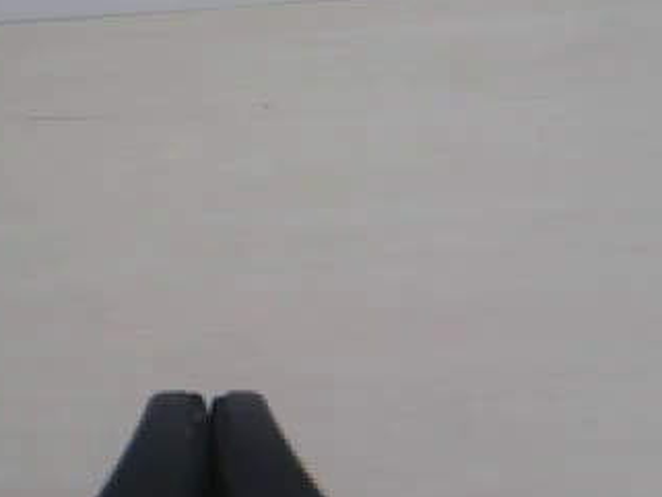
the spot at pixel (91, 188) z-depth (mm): 480
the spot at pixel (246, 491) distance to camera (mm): 92
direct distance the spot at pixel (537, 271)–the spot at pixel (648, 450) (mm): 97
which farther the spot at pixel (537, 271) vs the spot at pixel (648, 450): spot at pixel (537, 271)
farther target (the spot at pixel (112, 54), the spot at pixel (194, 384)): spot at pixel (112, 54)
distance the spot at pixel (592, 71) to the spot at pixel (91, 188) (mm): 289
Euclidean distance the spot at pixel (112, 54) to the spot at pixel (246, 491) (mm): 538
